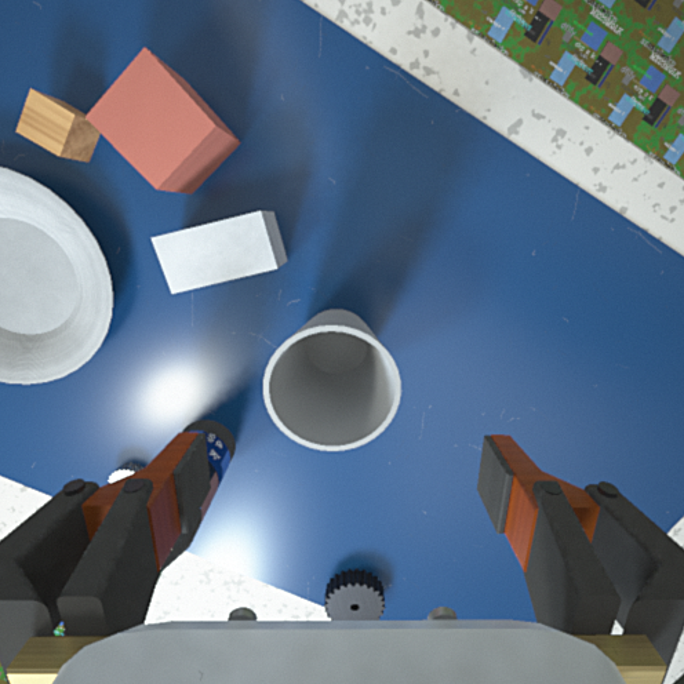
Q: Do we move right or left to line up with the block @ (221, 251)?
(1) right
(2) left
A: (2) left
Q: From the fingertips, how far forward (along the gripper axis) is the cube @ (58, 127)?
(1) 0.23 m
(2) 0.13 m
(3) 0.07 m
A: (2) 0.13 m
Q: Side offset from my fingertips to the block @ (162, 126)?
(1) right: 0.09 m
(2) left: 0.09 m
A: (2) left: 0.09 m
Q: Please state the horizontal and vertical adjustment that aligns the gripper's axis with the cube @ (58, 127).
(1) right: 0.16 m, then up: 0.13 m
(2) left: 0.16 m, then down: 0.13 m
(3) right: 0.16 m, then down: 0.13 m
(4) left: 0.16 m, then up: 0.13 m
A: (4) left: 0.16 m, then up: 0.13 m
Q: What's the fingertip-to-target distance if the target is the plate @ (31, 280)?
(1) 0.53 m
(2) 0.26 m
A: (2) 0.26 m
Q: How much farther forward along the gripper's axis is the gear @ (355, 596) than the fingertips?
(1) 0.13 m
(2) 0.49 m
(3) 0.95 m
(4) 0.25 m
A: (1) 0.13 m
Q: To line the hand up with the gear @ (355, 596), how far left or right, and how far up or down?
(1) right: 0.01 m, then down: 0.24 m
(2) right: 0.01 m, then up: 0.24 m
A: (1) right: 0.01 m, then down: 0.24 m
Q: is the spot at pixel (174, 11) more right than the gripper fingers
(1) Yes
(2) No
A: (2) No
